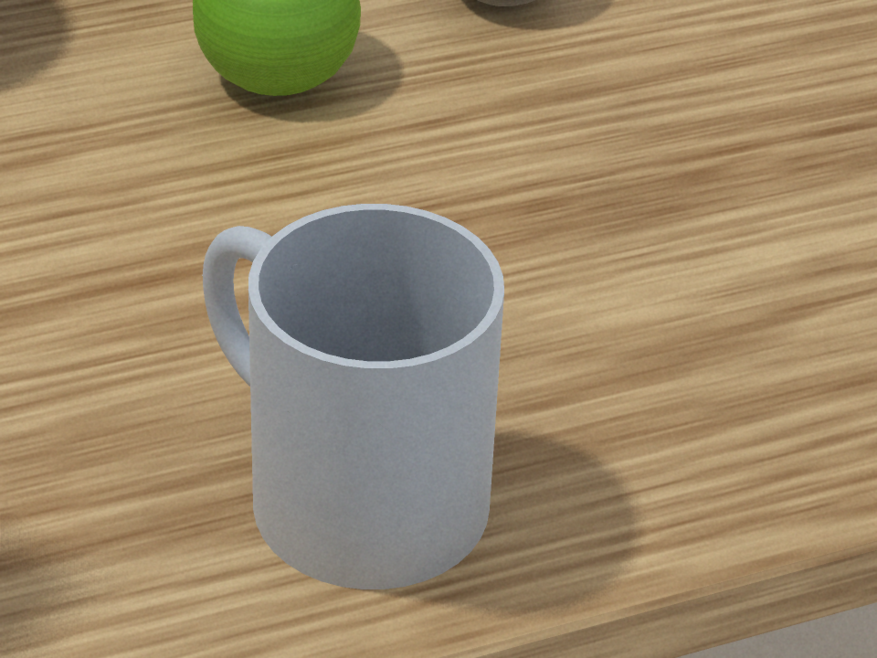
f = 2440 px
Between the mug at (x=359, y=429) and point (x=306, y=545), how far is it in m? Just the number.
0.06
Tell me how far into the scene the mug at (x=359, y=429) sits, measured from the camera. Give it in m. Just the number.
0.70
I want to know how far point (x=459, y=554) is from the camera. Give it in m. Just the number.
0.76
